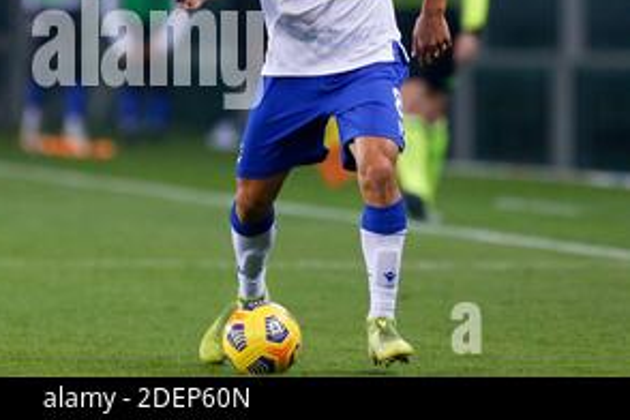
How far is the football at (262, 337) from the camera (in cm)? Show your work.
Edges: (222, 337), (302, 337)
Real span ≈ 26.8 cm
Apparent span = 302 − 222 = 80 px
Focal length ≈ 2730 px
Distance = focal length × real span ÷ apparent span = 2730 × 26.8 ÷ 80 = 914.5 cm
